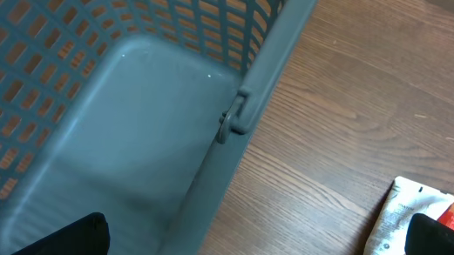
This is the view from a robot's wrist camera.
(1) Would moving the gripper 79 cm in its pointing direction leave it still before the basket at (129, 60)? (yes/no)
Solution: No
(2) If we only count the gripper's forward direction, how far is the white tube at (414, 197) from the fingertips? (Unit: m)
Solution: 0.219 m
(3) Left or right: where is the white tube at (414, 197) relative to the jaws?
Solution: Right
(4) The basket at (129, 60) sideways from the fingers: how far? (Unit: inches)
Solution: 7.4 in to the left
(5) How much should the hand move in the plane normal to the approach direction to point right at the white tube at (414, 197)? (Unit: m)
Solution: 0.208 m to the right / 0.168 m down
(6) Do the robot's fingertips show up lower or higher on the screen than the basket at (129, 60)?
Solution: Lower
